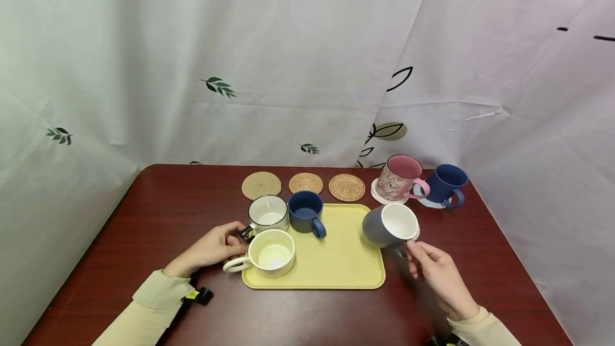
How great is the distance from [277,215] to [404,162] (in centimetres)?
34.0

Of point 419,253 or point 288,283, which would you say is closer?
point 419,253

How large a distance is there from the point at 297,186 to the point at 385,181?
0.240m

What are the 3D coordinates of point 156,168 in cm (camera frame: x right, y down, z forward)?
(-46.4, -1.8, 66.0)

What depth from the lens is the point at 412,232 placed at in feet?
1.382

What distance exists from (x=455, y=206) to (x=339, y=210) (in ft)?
0.953

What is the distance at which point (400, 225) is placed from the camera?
1.376 ft

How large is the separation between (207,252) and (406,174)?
477 mm

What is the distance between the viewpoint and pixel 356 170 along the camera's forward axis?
721 millimetres

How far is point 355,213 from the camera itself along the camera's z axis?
0.585 m

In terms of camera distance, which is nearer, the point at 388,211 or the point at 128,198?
the point at 388,211

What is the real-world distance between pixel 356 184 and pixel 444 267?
326 millimetres

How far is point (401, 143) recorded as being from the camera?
24.25 inches

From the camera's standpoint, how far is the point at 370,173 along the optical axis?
702 mm

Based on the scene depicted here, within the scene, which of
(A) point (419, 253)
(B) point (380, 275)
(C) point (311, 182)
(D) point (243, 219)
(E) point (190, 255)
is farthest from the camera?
(C) point (311, 182)

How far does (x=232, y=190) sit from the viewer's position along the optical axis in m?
0.619

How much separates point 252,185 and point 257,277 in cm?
26.7

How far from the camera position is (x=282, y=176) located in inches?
25.77

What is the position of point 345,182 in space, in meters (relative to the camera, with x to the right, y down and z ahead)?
(0.097, 0.030, 0.652)

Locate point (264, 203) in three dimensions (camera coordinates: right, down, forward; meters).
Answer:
(-0.106, 0.072, 0.485)

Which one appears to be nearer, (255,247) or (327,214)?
(255,247)

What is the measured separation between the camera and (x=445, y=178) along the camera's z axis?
579mm

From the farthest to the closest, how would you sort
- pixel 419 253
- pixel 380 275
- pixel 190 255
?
pixel 380 275 → pixel 190 255 → pixel 419 253
